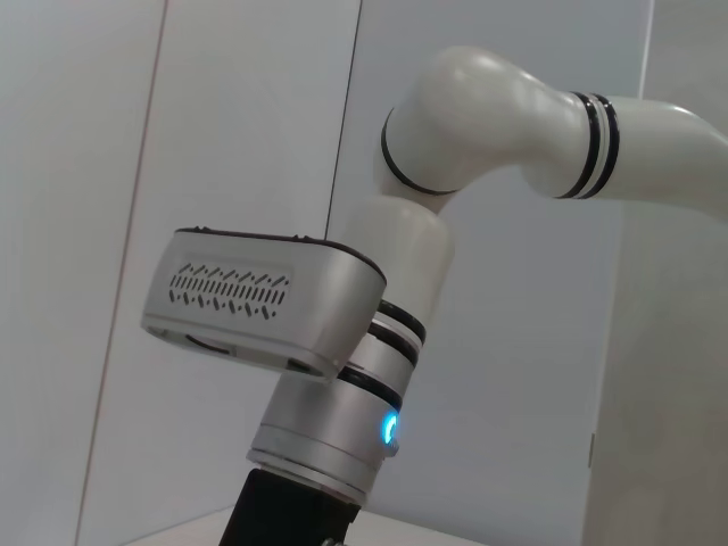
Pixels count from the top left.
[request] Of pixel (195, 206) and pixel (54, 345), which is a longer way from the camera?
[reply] Pixel (195, 206)
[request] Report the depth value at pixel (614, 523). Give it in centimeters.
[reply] Roughly 159.4cm
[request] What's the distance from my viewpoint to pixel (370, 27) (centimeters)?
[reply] Roughly 98.8cm
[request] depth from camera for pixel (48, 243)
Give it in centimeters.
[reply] Roughly 52.3cm
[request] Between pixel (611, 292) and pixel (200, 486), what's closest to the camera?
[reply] Pixel (200, 486)
